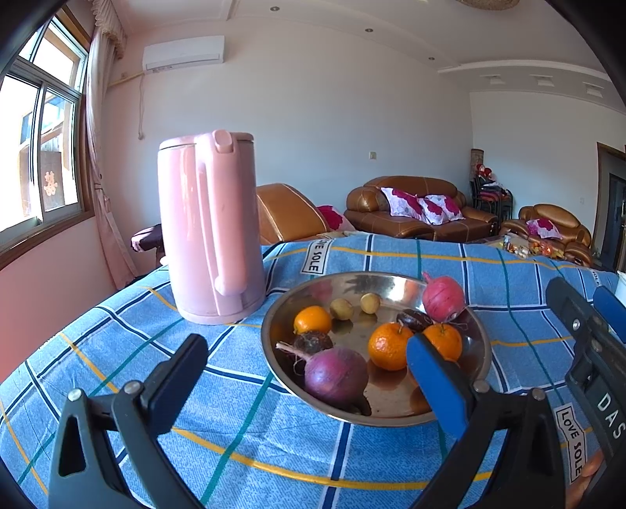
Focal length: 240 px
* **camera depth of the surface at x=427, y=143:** 2803 millimetres
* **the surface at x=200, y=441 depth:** 133 millimetres
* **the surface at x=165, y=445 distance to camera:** 122 millimetres
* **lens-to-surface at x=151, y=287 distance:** 316 millimetres
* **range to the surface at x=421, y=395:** 171 millimetres
